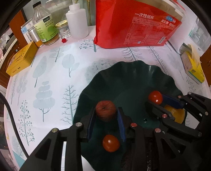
The dark green bowl at (x=132, y=81) and the cherry tomato at (x=111, y=143) differ in depth, and the closer of them is the cherry tomato.
distance from the dark green bowl at (x=132, y=81) to the wrinkled red date at (x=105, y=111) is roughly 9 cm
The wrinkled red date at (x=105, y=111) measures 3 cm across.
